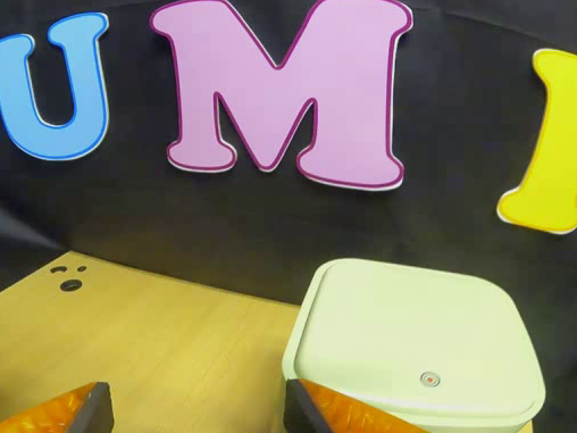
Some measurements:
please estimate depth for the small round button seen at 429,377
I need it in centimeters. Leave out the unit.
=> 22
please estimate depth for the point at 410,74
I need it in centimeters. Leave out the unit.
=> 41
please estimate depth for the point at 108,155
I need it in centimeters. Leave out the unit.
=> 56
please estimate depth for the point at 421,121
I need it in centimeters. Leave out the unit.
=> 44
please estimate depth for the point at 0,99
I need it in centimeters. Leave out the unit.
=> 49
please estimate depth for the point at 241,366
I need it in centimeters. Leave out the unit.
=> 54
